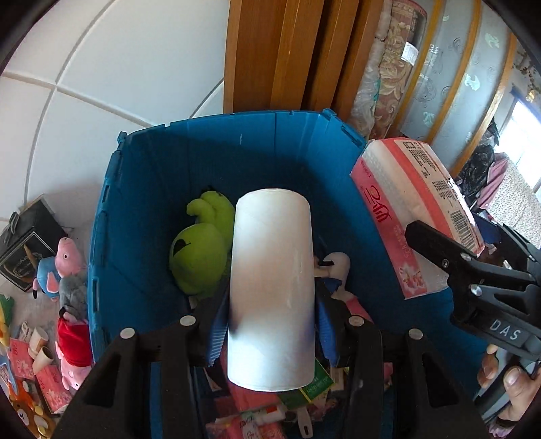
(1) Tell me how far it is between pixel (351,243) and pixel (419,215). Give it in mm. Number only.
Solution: 279
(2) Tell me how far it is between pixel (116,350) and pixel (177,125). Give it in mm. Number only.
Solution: 341
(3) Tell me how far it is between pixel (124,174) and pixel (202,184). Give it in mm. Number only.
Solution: 190
